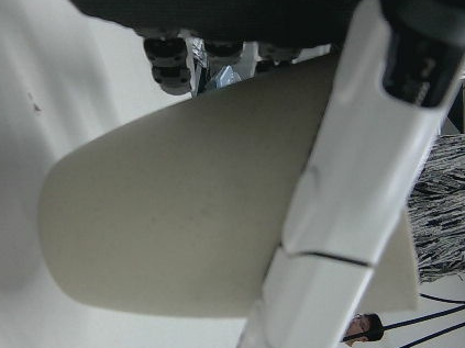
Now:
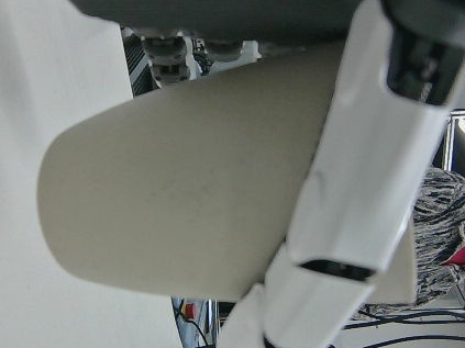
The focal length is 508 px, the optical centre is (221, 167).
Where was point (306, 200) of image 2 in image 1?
moved
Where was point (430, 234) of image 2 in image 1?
out of view
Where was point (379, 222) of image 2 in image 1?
moved
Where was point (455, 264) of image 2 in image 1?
out of view
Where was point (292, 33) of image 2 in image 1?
on the gripper
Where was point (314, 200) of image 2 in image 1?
moved
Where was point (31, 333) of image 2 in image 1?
out of view
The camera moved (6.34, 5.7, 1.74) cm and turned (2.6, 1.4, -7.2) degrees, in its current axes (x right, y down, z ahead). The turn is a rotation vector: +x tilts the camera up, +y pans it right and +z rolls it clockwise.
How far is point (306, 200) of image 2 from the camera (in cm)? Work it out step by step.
Match in image 1: it moved, so can't triangulate
Depth ≈ 9.3 cm
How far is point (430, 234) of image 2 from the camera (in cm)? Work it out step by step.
Match in image 1: out of view, so can't triangulate
Depth ≈ 142.7 cm
